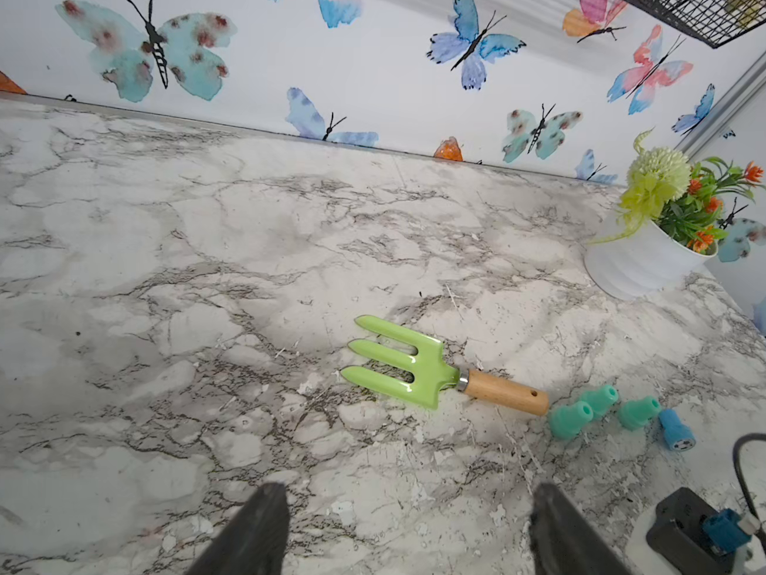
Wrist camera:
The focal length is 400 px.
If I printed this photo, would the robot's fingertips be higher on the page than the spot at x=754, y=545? Yes.
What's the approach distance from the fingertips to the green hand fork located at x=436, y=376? 22.0 cm.
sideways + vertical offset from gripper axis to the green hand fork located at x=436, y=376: Right 2.9 cm / down 15.2 cm.
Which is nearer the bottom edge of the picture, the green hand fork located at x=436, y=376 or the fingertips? The fingertips.
